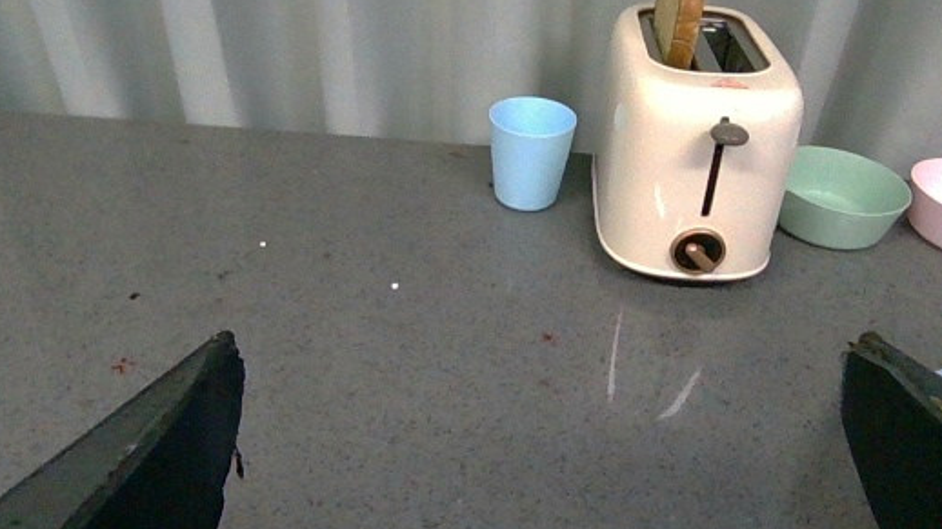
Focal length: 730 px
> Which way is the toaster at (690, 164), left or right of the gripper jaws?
right
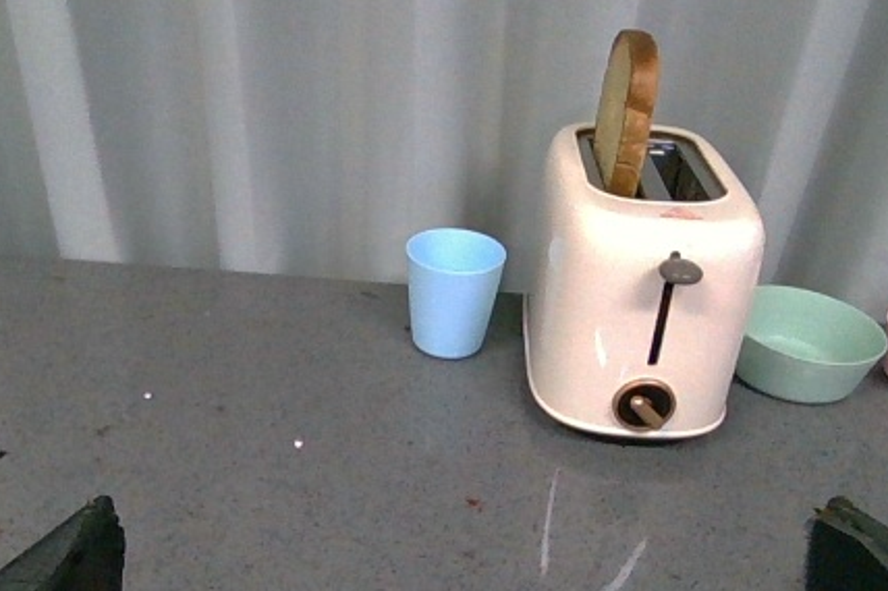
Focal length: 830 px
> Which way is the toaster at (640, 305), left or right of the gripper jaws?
right
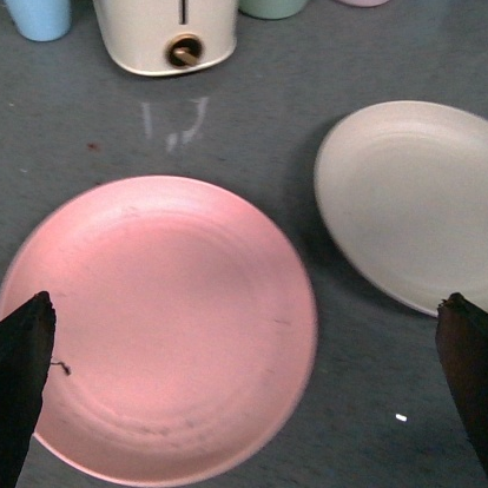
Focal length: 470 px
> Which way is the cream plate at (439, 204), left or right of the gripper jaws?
right
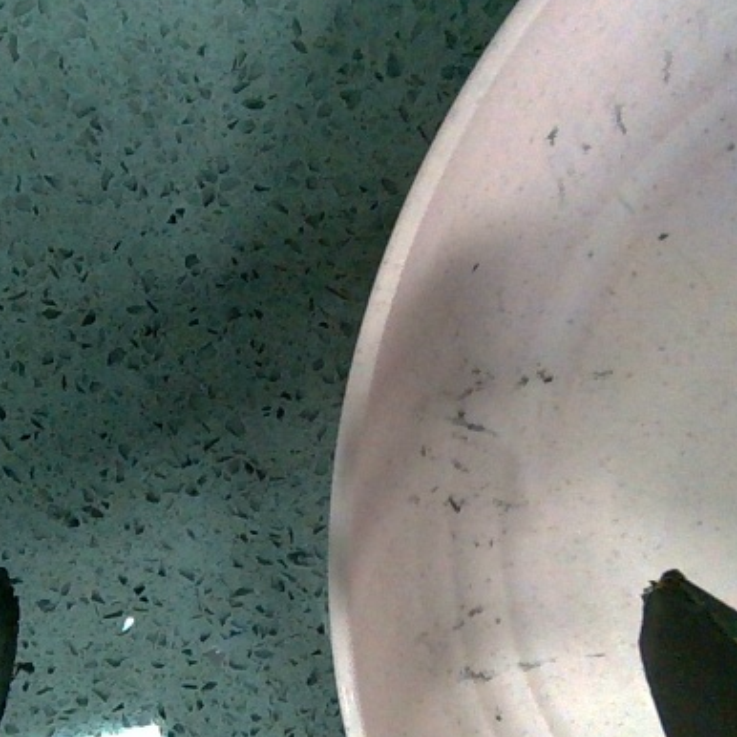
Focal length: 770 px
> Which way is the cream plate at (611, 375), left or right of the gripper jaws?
right
